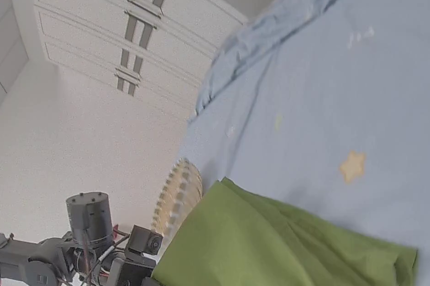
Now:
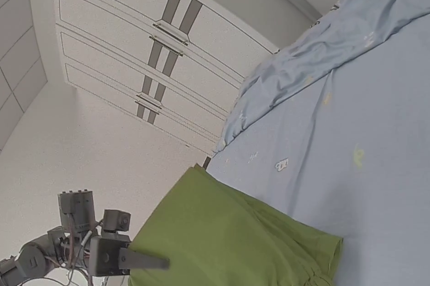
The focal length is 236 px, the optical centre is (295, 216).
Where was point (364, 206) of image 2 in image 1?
[272, 161]
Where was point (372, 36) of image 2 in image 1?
[312, 9]
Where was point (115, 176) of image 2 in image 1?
[99, 149]
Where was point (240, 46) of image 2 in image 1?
[211, 17]
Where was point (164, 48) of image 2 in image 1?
[139, 22]
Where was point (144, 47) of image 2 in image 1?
[120, 22]
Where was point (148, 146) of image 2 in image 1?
[129, 118]
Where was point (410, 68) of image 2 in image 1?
[330, 39]
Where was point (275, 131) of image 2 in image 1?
[231, 100]
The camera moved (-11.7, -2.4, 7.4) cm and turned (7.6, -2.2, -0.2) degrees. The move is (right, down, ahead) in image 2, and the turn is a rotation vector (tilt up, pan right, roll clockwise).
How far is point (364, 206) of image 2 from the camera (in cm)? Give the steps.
Same point in image 1: (272, 161)
Lens distortion: small
Corrected for the turn = (272, 161) rotated by (-7.6, 2.2, 0.2) degrees = (282, 193)
Parallax in x = 282 - 364 = -82 px
Pixels from centre = 282 - 295 = -13 px
Depth = (focal length * move right - pixels from centre * move ahead) / parallax = (236 * (-11.7) - (-13) * 7.4) / (-82) = (-2761.2 - (-96.2)) / (-82) = -2665 / (-82) = 32.5 cm
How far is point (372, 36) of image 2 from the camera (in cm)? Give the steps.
Same point in image 1: (312, 9)
Lens distortion: too large to triangulate
Depth by eye ≈ 44.9 cm
